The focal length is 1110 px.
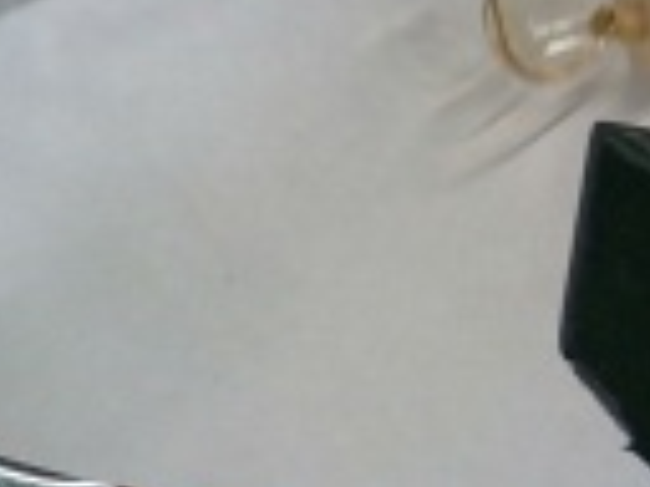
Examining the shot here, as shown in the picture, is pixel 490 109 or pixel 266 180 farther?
pixel 490 109

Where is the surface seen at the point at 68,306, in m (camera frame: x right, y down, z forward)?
(-0.051, 0.013, 0.217)

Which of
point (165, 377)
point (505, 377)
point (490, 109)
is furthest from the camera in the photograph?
point (490, 109)

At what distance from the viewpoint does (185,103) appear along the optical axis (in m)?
0.254

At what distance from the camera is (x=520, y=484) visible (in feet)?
0.771

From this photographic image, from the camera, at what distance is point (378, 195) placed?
0.260 metres

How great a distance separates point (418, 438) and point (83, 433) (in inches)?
2.64

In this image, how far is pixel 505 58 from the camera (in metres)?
0.298

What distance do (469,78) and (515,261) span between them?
2.05 inches

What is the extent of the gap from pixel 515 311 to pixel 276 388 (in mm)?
60

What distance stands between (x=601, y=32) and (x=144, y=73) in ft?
0.412

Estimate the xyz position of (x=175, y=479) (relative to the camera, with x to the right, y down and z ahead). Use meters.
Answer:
(-0.028, 0.043, 0.209)

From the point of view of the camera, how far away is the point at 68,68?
247mm

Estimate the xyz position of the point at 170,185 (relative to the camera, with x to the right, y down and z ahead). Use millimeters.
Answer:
(-34, -13, 241)

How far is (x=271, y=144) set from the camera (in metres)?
0.256

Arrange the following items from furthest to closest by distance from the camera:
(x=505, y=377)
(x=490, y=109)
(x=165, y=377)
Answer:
(x=490, y=109)
(x=505, y=377)
(x=165, y=377)

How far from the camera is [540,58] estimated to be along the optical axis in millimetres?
301

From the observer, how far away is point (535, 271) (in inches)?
10.41

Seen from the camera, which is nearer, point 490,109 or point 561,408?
point 561,408

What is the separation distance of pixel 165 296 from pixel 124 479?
0.039m

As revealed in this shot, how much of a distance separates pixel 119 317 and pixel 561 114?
13.2 cm

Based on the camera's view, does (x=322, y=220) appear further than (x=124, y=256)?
Yes

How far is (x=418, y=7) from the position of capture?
0.298 metres
